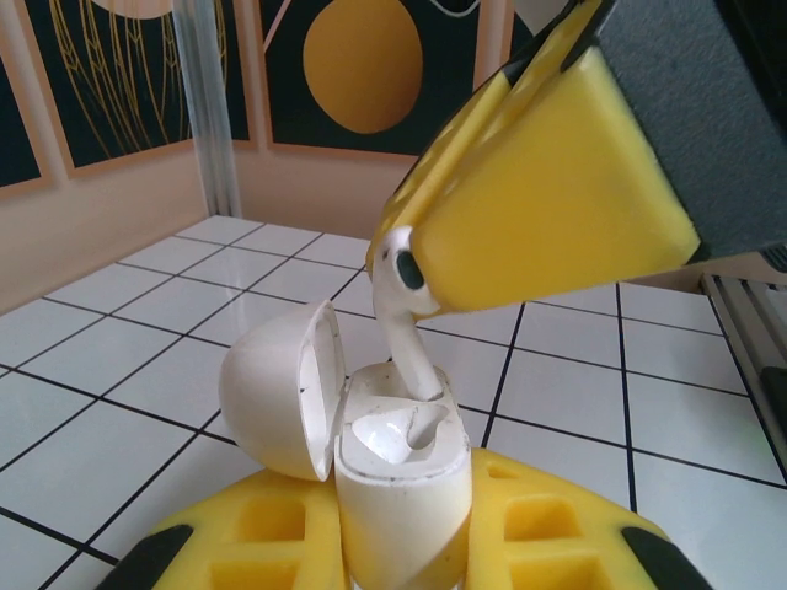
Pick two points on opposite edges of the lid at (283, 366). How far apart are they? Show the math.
Physical size ≈ 2.4 cm
Endpoints: (269, 467), (292, 312)
Size in pixels = √((292 − 269)² + (467 − 312)²) = 157 px
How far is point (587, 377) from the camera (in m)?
0.423
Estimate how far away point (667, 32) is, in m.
0.066
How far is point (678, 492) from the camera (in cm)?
31.8
